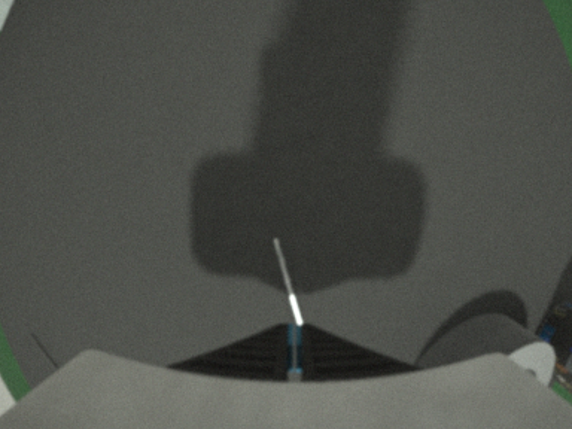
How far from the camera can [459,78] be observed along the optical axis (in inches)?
4.77

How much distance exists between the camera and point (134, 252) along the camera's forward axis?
0.469 ft

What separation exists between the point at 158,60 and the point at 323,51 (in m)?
0.104

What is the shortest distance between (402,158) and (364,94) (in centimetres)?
4.2

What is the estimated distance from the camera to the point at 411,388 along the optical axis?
37mm

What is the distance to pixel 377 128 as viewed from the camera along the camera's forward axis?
128mm

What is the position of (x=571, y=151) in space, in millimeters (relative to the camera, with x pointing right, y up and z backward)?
(242, 56, -116)

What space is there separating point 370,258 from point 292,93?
100 millimetres

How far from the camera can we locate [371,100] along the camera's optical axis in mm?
127

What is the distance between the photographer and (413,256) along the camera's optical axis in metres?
0.133

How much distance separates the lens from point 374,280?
136 millimetres

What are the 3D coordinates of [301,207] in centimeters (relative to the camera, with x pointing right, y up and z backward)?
(0.8, 0.4, -13.4)

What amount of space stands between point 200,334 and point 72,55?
243mm

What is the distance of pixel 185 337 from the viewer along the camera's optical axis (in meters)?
0.146
